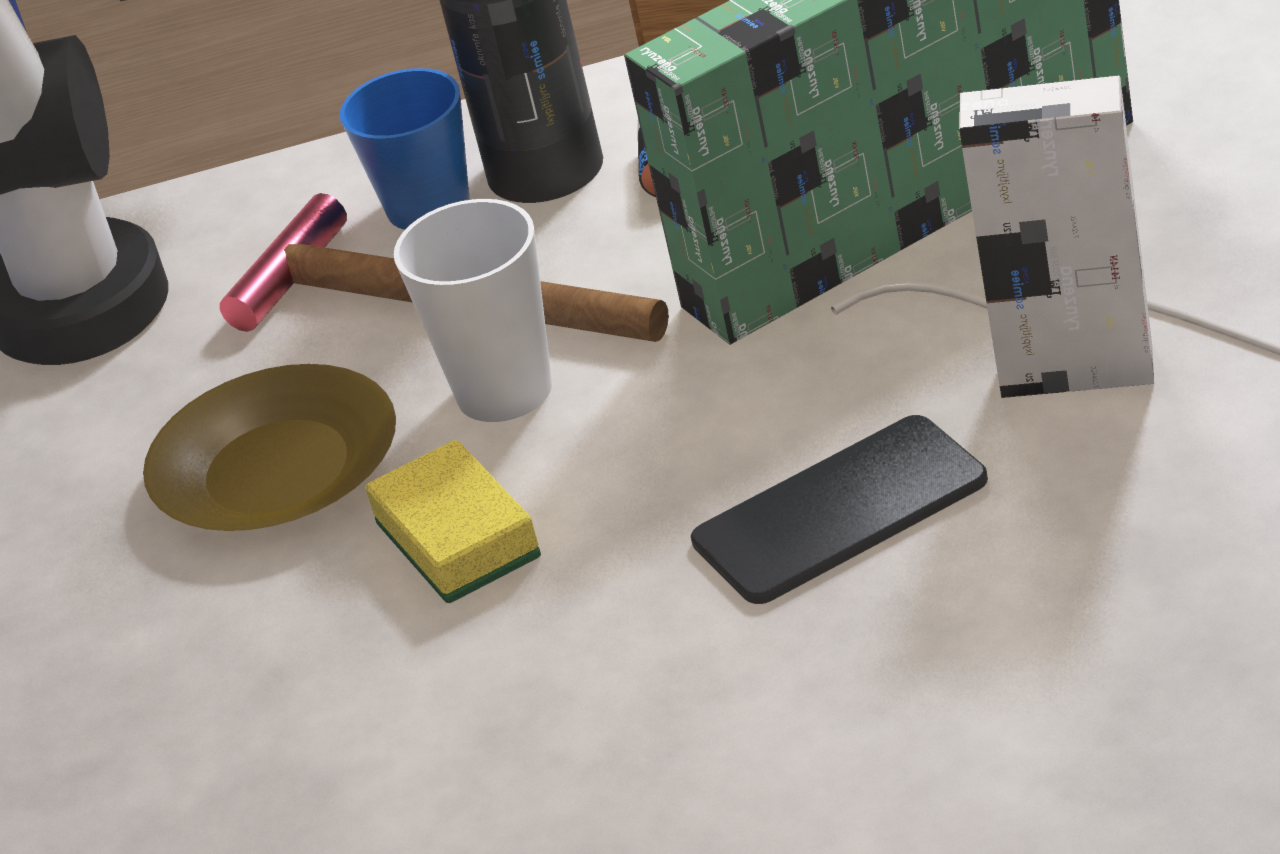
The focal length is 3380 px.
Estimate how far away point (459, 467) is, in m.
1.885
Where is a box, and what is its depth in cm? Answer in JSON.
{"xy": [832, 132], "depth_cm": 194.2}
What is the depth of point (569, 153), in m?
2.114
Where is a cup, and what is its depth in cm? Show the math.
Pixel: (409, 141)
Edges: (363, 166), (462, 119)
Apparent size = √((462 − 363)² + (166 − 119)²) = 110 px
True size ≈ 6.8 cm
Depth = focal length × true size ÷ apparent size = 3380 × 6.8 ÷ 110 = 208.9 cm
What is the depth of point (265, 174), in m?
2.214
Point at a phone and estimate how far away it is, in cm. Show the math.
Pixel: (838, 508)
Edges: (718, 572), (957, 444)
Apparent size = √((957 − 718)² + (572 − 444)²) = 271 px
True size ≈ 15.5 cm
Depth = focal length × true size ÷ apparent size = 3380 × 15.5 ÷ 271 = 193.3 cm
